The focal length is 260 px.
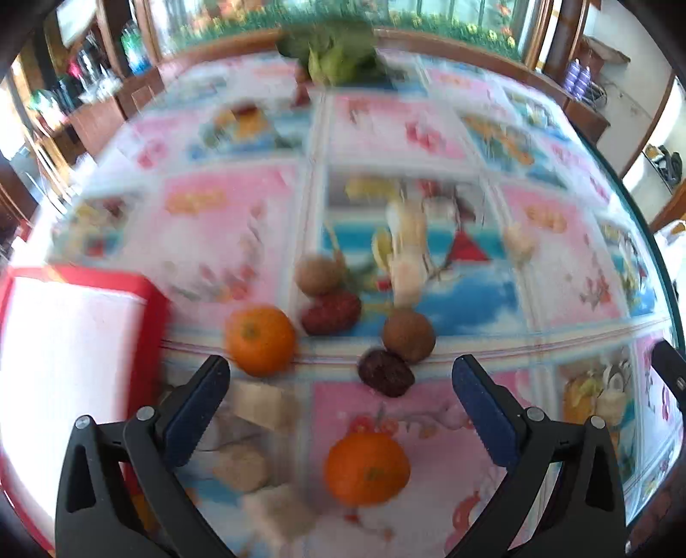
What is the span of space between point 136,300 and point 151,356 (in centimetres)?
2.9

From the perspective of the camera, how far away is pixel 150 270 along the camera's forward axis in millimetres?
141

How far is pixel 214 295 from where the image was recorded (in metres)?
0.135

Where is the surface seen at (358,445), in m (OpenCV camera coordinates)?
(0.007, 0.062, 0.087)

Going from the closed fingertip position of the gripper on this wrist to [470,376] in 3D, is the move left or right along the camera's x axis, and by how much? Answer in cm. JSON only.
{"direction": "right", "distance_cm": 5.0}

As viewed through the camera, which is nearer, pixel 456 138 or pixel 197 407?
pixel 197 407

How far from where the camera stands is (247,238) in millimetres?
153

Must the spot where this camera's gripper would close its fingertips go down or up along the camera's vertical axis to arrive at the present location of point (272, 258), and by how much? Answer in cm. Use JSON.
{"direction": "up", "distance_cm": 4.9}

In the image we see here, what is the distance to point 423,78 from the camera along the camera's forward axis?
28.8 cm

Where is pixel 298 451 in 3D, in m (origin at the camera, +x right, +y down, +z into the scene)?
(-0.019, 0.076, 0.101)

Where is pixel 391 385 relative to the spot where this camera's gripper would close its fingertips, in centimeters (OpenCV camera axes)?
(2.2, 0.8, -2.6)

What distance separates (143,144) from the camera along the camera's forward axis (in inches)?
8.34

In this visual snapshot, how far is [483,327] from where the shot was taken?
12.9cm

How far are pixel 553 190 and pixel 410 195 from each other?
172 millimetres

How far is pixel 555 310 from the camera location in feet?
0.436

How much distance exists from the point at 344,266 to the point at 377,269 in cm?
1.8

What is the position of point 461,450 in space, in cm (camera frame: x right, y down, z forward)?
(5.9, 8.1, 9.9)

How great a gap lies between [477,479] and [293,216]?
0.183 meters

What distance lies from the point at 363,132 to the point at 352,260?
135mm

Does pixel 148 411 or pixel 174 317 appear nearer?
pixel 148 411

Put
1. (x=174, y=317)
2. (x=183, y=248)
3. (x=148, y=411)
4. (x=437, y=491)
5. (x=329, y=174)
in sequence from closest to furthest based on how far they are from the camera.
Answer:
(x=148, y=411) < (x=437, y=491) < (x=174, y=317) < (x=183, y=248) < (x=329, y=174)

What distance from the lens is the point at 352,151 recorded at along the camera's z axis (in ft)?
0.631

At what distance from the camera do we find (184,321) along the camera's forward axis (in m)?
0.127

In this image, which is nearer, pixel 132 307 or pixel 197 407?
pixel 197 407

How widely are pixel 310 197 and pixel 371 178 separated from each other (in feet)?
0.152

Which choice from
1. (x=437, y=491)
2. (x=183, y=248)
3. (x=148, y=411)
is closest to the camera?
(x=148, y=411)

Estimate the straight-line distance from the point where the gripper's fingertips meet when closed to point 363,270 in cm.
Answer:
4.5
